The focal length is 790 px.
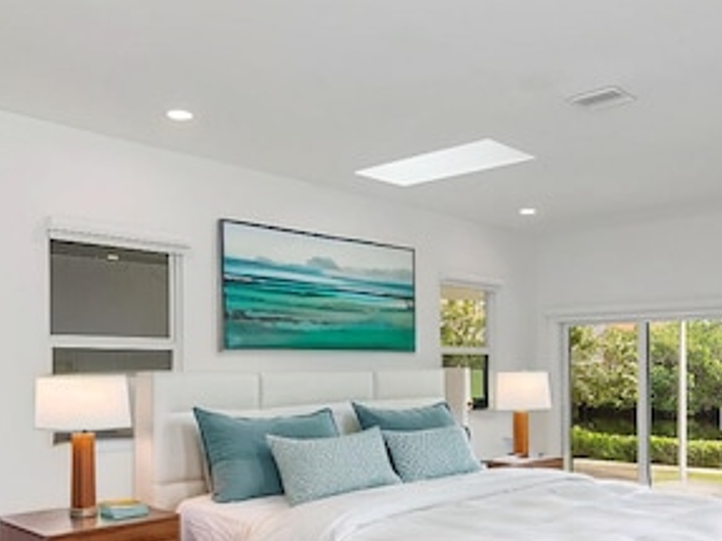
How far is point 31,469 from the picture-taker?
4.00 meters

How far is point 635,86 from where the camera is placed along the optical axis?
356 centimetres

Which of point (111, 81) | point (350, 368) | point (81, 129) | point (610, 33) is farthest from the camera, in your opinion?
point (350, 368)

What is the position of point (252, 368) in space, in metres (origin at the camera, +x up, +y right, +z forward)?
(-0.64, -0.69, 5.04)

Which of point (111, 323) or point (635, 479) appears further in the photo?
point (635, 479)

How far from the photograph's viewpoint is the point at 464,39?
3117mm

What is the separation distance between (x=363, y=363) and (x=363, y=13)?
3199 mm

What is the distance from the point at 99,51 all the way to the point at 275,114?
953mm

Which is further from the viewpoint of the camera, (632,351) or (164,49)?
(632,351)

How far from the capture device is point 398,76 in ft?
11.5

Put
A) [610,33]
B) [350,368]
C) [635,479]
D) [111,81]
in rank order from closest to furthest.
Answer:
[610,33], [111,81], [350,368], [635,479]

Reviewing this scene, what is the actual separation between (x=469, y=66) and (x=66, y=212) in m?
2.26

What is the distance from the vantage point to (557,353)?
23.4ft

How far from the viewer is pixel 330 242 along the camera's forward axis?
555 centimetres

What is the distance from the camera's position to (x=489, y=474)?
4201 millimetres

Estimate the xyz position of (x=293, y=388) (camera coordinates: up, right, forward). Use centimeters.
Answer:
(-74, -41, 483)

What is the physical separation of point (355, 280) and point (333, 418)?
1403mm

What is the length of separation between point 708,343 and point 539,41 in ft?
13.2

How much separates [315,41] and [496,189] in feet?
8.72

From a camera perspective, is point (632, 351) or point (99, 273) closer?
point (99, 273)

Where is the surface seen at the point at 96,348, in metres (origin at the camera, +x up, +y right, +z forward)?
(-0.44, -1.45, 4.40)

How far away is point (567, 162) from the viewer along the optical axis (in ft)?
15.8

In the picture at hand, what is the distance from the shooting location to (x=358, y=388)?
520 centimetres
